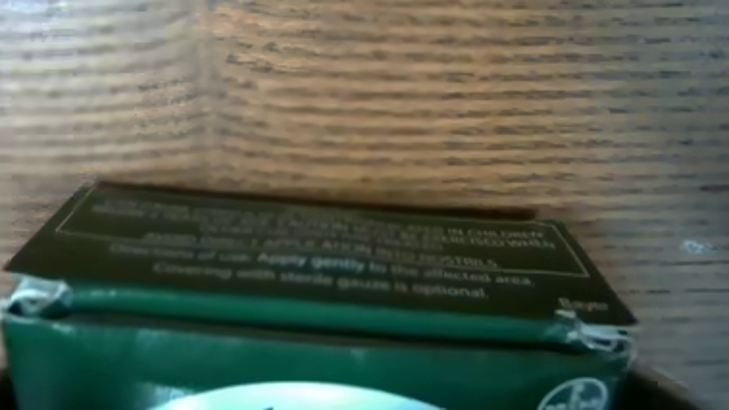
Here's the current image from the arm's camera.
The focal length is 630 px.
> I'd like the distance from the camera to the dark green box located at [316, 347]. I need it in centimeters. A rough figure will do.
Looks like 6 centimeters.
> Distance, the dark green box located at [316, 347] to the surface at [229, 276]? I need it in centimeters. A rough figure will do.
It's about 1 centimeter.
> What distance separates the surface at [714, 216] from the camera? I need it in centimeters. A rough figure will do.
9 centimeters or so.
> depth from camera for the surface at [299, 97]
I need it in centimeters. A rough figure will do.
8 centimeters or so.
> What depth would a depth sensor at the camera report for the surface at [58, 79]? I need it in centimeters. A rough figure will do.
It's 7 centimeters away.
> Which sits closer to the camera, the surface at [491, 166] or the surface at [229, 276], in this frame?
The surface at [229, 276], it seems.
